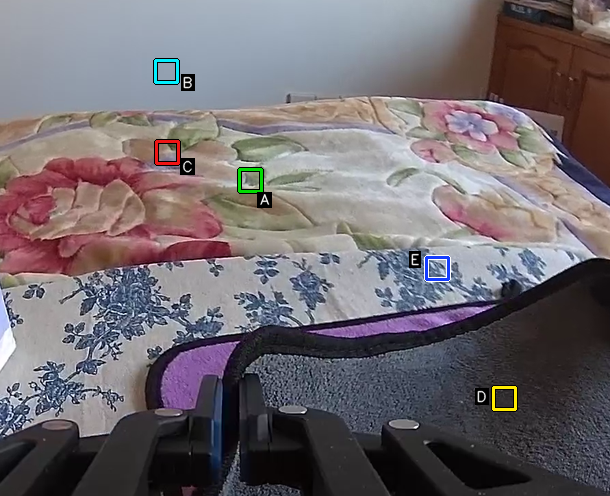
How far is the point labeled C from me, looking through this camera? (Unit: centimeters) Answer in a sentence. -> In camera coordinates, the point labeled C has a depth of 57.4 centimeters.
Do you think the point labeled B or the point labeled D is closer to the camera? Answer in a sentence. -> Of the point labeled B and the point labeled D, the lower depth value goes to the point labeled D.
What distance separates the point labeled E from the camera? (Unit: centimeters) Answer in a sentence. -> Seen from the camera, the point labeled E lies at a depth of 38.1 centimeters.
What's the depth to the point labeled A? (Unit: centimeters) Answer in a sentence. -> The point labeled A appears at a camera distance of 55.2 centimeters.
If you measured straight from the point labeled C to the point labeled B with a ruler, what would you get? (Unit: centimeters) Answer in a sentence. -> The estimated distance from the point labeled B to the point labeled C is 80.4 centimeters.
